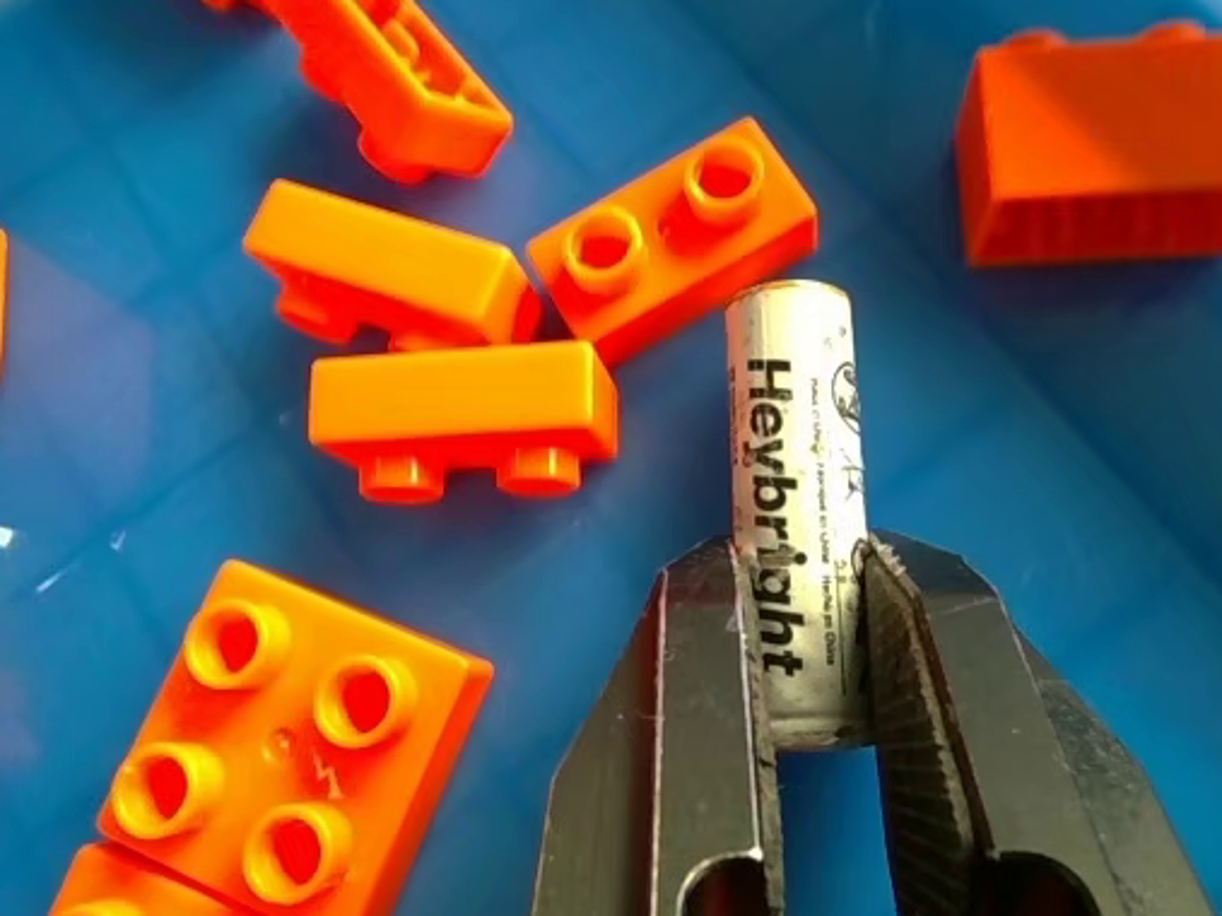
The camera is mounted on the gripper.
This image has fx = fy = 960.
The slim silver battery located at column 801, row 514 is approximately 13 mm in width.
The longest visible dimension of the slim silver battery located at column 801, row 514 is 45 mm.
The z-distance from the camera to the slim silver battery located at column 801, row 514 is 91 mm.
